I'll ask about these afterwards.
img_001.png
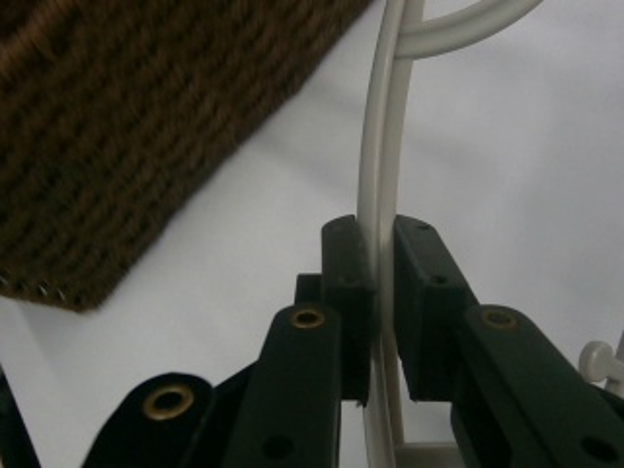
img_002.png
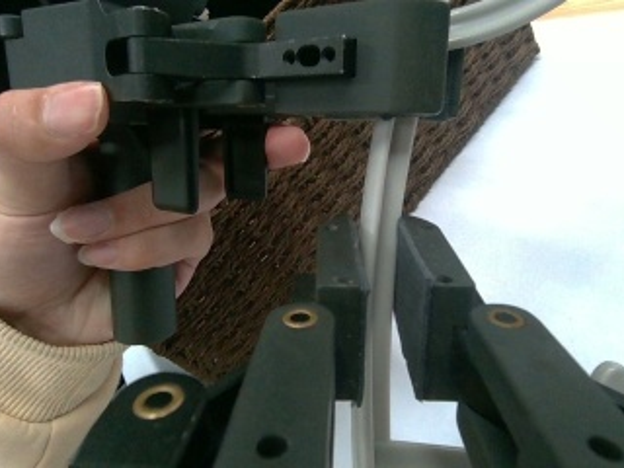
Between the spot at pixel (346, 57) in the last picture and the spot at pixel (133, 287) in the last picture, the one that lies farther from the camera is the spot at pixel (133, 287) in the last picture.
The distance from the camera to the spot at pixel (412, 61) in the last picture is 10 cm.
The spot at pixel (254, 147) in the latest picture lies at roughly 15 cm from the camera.
